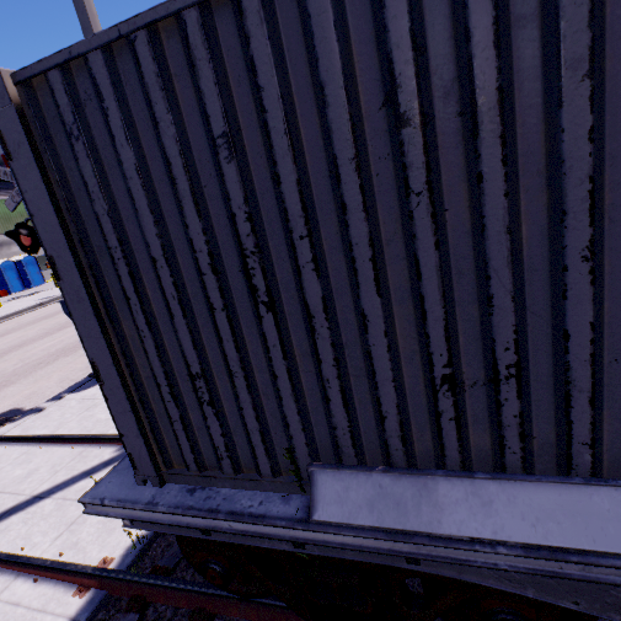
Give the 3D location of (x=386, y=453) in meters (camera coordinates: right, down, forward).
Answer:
(0.42, 0.77, 2.13)

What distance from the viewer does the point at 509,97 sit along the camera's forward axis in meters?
1.43

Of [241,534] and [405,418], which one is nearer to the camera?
[405,418]

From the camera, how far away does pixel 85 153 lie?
2083 mm

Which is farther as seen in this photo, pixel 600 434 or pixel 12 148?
pixel 12 148

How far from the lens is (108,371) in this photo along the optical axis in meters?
2.55

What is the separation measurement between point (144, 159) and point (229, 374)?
48.8 inches

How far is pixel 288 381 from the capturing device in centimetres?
217

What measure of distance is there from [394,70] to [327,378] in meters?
1.42

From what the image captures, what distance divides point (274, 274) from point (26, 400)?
422 inches

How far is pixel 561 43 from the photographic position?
1313 millimetres

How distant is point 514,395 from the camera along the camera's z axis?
5.87 ft

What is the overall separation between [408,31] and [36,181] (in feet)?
6.74

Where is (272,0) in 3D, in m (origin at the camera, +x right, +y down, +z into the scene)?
(-0.15, -1.25, 1.58)

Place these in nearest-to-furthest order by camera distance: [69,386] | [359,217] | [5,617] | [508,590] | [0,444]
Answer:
[359,217] → [508,590] → [5,617] → [0,444] → [69,386]

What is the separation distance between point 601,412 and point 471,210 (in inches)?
41.9

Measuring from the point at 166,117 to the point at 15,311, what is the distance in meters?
26.7

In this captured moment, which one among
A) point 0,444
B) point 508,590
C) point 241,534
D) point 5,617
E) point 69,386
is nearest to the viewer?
point 508,590

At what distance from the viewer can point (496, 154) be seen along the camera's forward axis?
1486mm

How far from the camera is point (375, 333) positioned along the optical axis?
1906 mm

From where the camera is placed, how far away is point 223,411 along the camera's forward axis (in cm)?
245

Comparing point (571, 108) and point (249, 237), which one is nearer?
point (571, 108)

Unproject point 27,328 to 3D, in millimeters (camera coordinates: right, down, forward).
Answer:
(-13254, 862, 18639)
